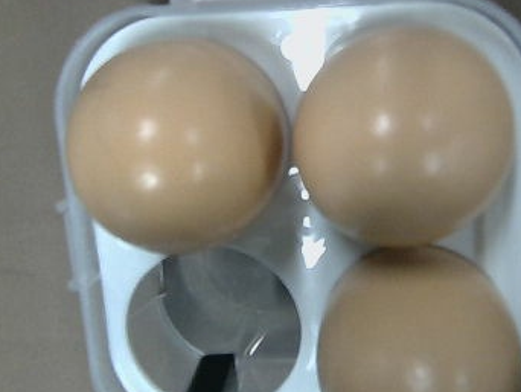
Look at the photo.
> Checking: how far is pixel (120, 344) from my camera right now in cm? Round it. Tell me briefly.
Looks like 17 centimetres.
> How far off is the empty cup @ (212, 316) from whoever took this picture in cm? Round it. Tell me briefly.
Looks like 18 centimetres.
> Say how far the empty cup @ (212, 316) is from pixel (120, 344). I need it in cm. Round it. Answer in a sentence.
That's roughly 2 centimetres.
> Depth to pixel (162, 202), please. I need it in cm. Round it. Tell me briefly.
Depth: 13 centimetres.
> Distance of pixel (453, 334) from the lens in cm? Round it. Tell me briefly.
About 13 centimetres from the camera.
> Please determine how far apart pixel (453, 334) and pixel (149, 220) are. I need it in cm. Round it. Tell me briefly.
Just about 6 centimetres.
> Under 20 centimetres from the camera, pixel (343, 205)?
yep
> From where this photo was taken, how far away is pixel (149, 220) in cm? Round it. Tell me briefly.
13 centimetres.
